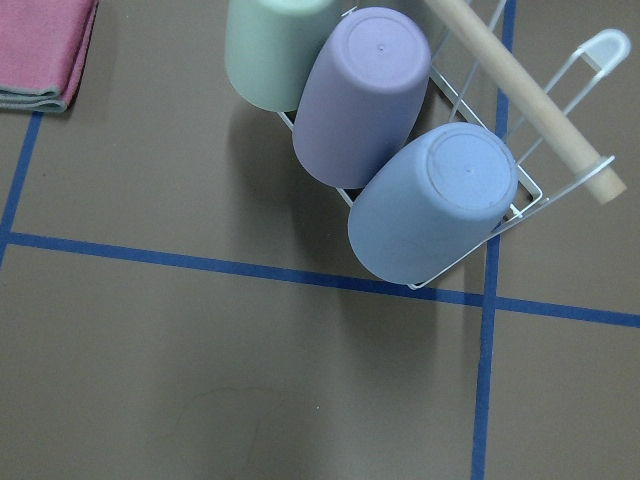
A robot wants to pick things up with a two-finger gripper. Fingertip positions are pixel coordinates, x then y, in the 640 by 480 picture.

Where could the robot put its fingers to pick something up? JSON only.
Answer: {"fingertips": [[383, 142], [481, 266]]}

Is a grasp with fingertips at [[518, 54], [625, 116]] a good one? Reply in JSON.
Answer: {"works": true}

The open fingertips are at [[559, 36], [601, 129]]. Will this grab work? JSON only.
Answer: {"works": true}

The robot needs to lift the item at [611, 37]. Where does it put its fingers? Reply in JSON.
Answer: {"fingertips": [[546, 55], [602, 105]]}

